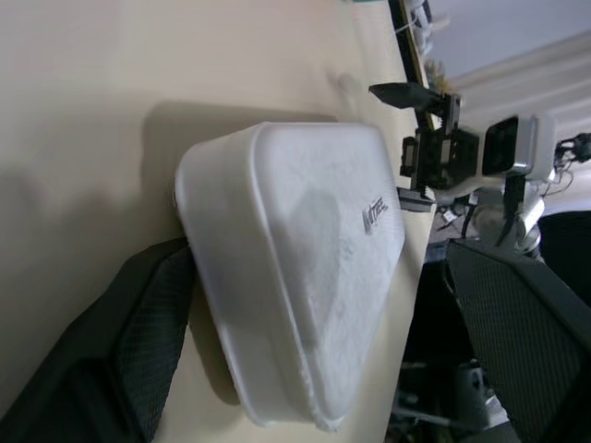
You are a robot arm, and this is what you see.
1. Check: point x=455, y=118 nearer than 20 cm to camera?
no
2. Estimate how far from the lens point x=313, y=286 is. In centimeters, please. Roughly is fine.
9 cm
3. Pick the farther one: point x=527, y=139 or point x=211, y=360.
point x=527, y=139
4. the depth at point x=151, y=103 (centimeters)? Roughly is fine.
10 cm
